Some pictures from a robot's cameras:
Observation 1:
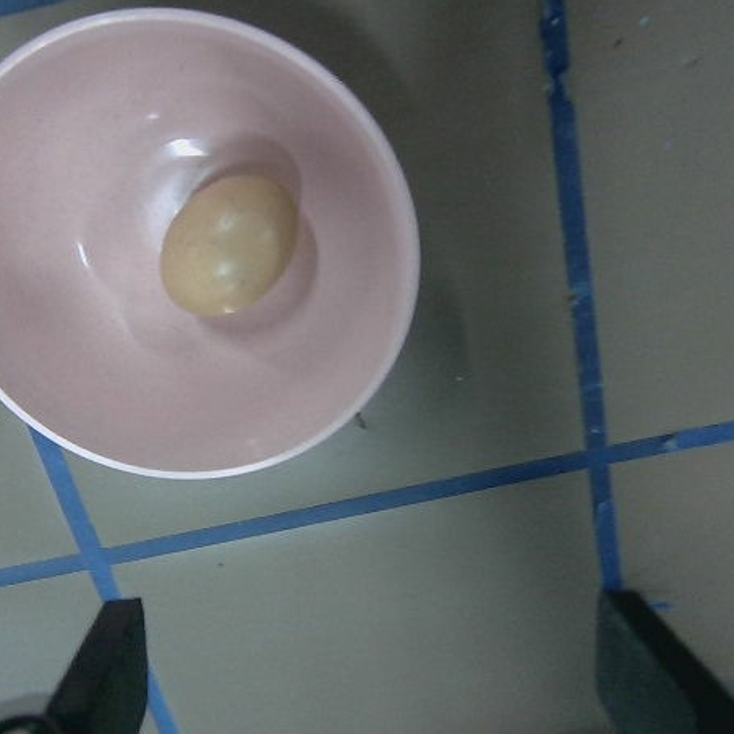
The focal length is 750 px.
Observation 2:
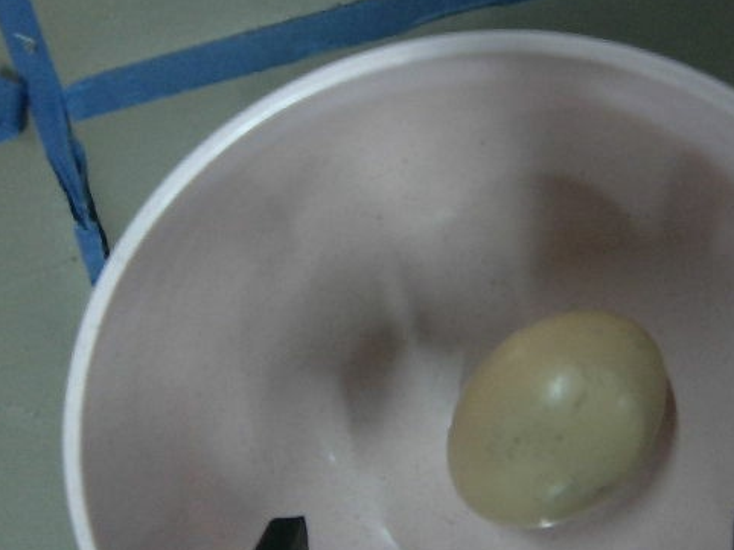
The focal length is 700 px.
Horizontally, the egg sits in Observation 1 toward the left.
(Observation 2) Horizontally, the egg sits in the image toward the right.
